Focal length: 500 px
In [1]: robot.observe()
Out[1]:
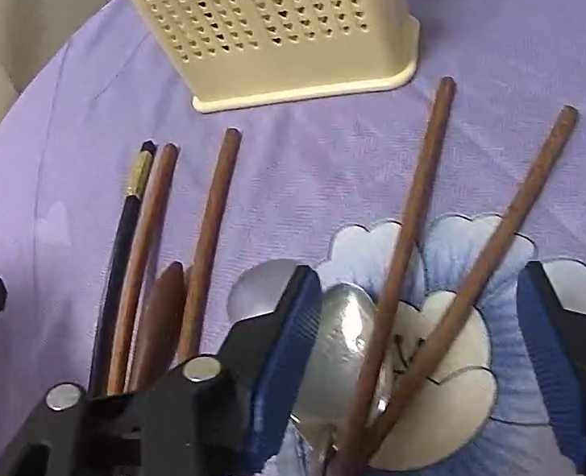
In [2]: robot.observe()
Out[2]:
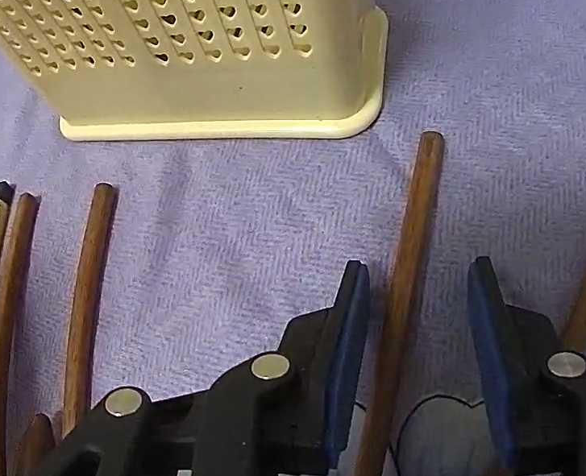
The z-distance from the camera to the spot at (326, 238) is fourteen centimetres.
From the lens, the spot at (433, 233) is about thirteen centimetres away.
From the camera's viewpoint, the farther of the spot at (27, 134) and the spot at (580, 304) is the spot at (27, 134).
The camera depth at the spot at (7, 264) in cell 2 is sixteen centimetres.
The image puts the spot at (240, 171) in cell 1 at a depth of twenty-four centimetres.
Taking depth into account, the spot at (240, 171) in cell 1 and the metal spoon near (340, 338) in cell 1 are eleven centimetres apart.
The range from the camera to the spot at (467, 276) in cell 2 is thirteen centimetres.
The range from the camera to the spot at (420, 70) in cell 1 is twenty-three centimetres.
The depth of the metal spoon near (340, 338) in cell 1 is sixteen centimetres.
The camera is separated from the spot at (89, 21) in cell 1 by forty-five centimetres.
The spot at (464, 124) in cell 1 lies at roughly twenty centimetres from the camera.
